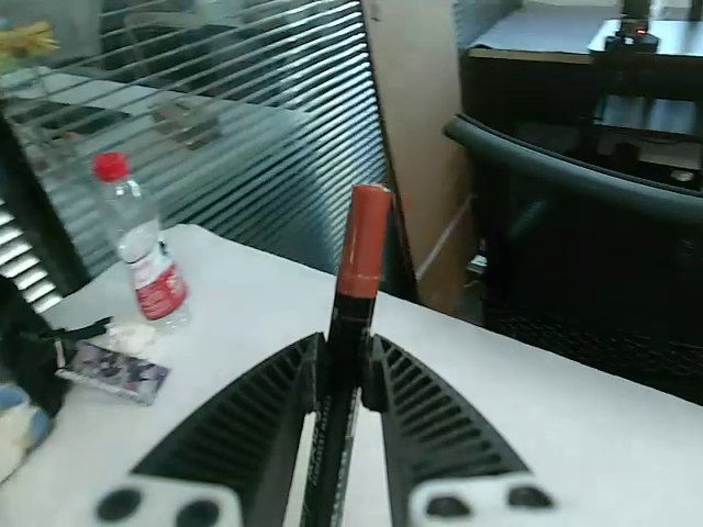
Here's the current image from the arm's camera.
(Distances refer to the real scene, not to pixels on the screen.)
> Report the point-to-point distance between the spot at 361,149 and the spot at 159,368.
82.4 centimeters
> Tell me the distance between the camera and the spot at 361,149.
123.2 centimeters
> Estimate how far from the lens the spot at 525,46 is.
136.2 centimeters
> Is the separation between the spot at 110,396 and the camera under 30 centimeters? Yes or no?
no
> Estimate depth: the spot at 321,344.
13.1 centimeters
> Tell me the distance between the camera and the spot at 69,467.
46.8 centimeters
